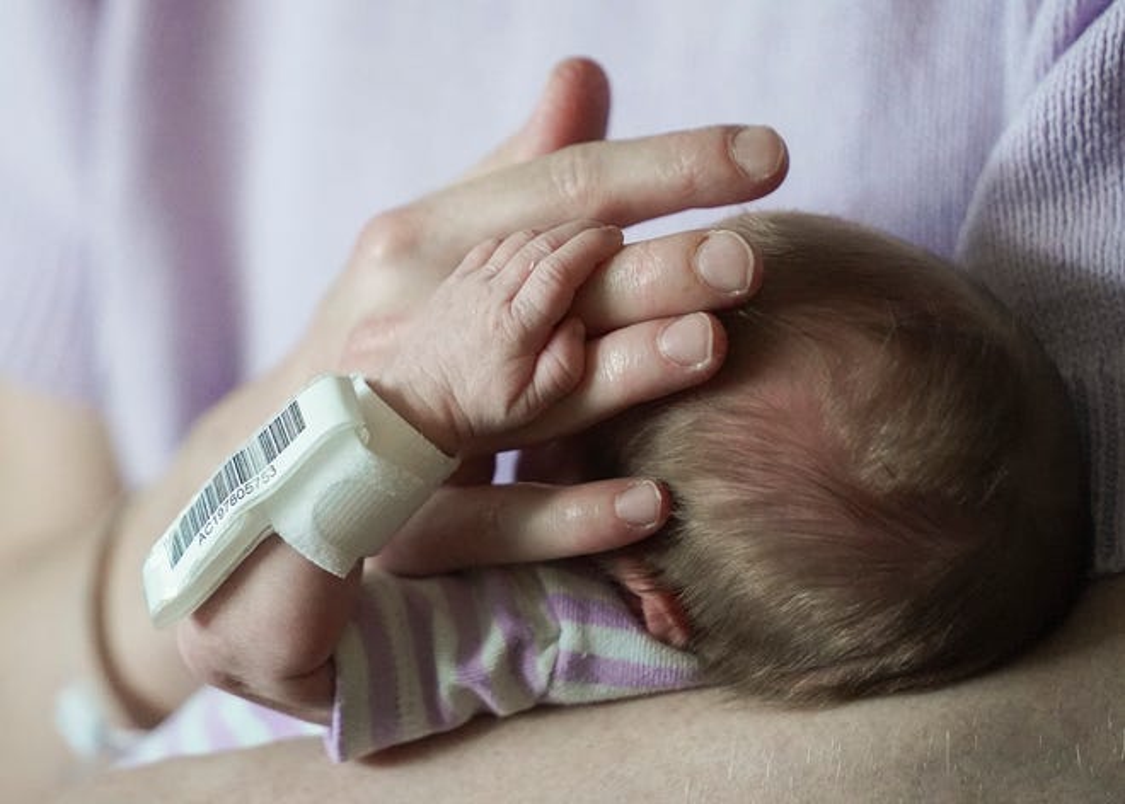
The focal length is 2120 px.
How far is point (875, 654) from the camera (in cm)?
44.2
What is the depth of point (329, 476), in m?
0.427
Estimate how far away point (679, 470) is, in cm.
44.2
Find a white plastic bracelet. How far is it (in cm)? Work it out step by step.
Pixel: (300, 494)
Edges: (147, 580), (413, 430)
Span in the image = √((413 − 147)² + (580 − 430)²) = 305 px
Physical span ≈ 6.2 cm
Distance = focal length × physical span / span in the image = 2120 × 6.2 / 305 = 43.1 cm
